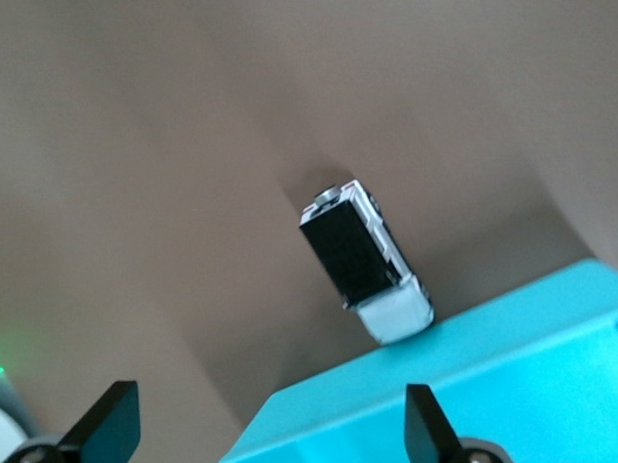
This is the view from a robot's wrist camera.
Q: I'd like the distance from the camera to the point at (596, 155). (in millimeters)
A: Roughly 291 millimeters from the viewpoint.
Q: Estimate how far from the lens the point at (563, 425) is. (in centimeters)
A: 33.7 centimeters or so.
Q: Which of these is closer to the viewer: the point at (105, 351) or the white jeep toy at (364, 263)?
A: The white jeep toy at (364, 263).
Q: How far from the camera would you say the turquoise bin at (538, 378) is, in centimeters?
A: Somewhere near 33.4 centimeters.
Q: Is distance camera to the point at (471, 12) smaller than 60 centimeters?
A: yes
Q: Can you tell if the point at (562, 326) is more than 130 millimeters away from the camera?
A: yes
